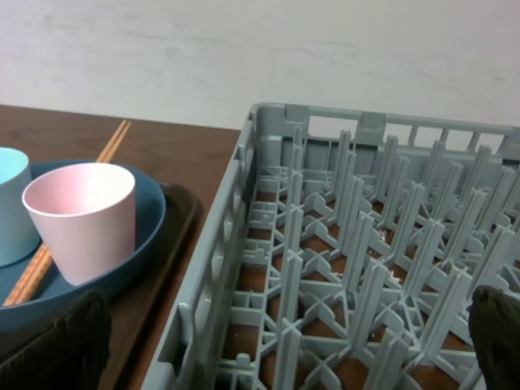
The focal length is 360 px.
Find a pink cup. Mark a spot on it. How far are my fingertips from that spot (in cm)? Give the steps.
Where the fingertips would meet: pixel (281, 320), depth ≈ 9.5 cm
Pink cup: pixel (79, 199), depth ≈ 30.4 cm
Ahead = object depth − fingertip depth = 30.4 − 9.5 = 20.9 cm
Right of the fingertips ≈ -17.0 cm
Down from the fingertips ≈ -2.5 cm
Total distance = √(ahead² + right² + down²) = √(20.9² + (-17.0)² + (-2.5)²) = 27.1 cm
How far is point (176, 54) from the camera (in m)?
0.55
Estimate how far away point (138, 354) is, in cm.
25.9
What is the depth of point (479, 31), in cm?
49.8
